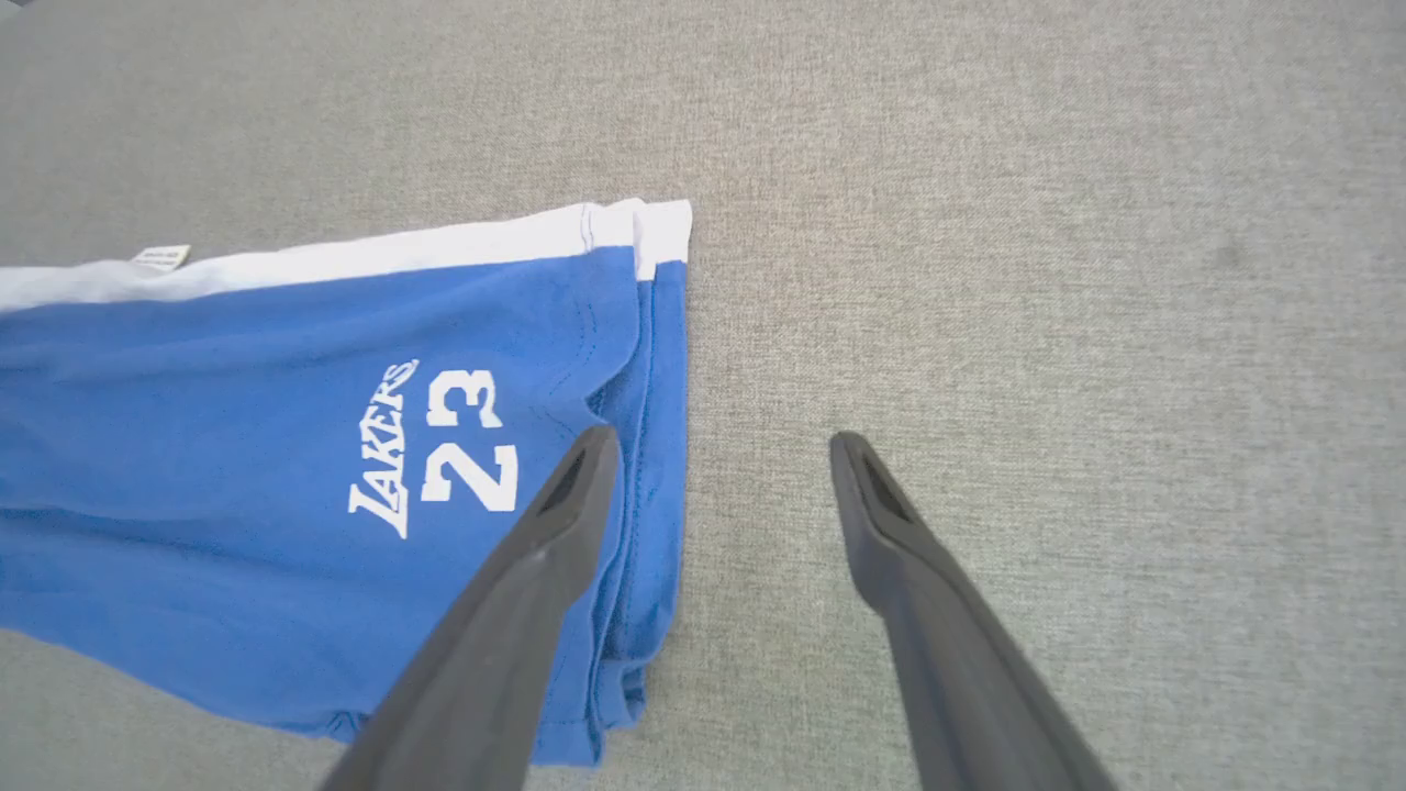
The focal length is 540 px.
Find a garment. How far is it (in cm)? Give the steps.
Position in the image: (294, 415)
Opposite edges: (333, 736), (345, 242)
Span in pixels = sqrt((345 - 333)^2 + (736 - 242)^2) = 494 px
Actual span ≈ 15.6 cm
Depth = focal length * actual span / span in pixels = 540 * 15.6 / 494 = 17.1 cm
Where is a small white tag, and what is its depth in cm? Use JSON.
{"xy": [158, 256], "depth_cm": 21.9}
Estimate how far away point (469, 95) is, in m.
0.203
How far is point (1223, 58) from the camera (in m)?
0.151
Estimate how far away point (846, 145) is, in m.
0.165
